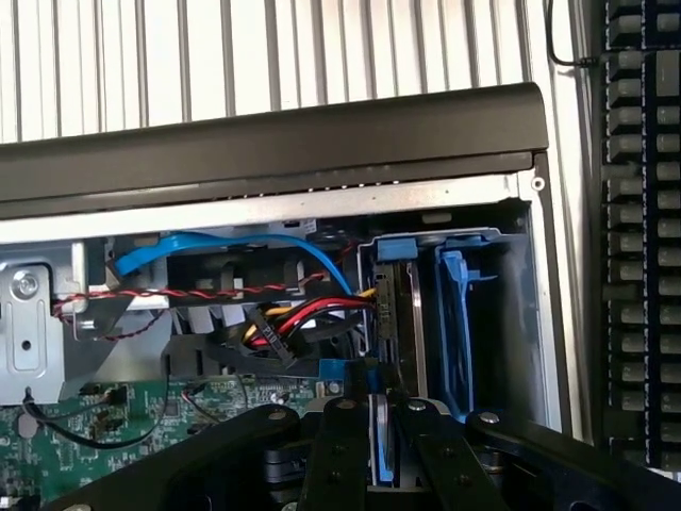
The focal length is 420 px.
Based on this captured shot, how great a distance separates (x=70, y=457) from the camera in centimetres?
34.1

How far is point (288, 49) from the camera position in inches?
14.00

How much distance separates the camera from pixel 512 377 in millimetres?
207

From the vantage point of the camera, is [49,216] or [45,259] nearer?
[49,216]

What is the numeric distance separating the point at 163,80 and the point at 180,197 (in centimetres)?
25.2

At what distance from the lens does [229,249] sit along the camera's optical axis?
234 millimetres

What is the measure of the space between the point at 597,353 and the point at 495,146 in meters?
0.223

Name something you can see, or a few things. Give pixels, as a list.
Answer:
- disk (381, 447)

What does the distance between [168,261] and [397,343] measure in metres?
0.147

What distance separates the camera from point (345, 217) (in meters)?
0.168

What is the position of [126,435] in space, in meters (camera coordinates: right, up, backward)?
(-0.173, -0.142, -0.334)

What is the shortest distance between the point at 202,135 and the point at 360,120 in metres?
0.065

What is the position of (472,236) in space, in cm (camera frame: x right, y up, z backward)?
(6.1, 1.1, -19.4)

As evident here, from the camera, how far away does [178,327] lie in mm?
250

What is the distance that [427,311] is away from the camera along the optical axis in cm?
21.3

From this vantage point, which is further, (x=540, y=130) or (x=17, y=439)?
(x=17, y=439)

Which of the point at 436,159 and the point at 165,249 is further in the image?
the point at 165,249

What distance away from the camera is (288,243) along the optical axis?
0.761 feet
